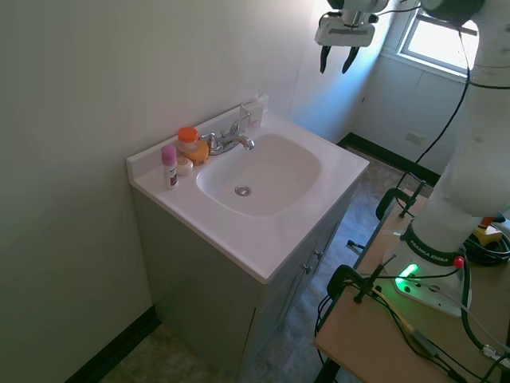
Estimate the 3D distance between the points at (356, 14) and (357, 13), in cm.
0.5
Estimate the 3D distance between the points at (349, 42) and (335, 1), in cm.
22.0
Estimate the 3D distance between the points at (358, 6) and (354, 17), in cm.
10.6
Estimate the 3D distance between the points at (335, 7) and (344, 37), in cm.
17.8
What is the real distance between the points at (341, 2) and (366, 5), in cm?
7.7
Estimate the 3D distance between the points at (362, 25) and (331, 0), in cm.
19.8
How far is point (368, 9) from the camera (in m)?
0.87
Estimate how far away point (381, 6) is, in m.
0.86
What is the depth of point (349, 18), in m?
0.96
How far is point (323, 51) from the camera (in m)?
1.05
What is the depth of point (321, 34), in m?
0.99
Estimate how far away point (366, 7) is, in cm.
85.8
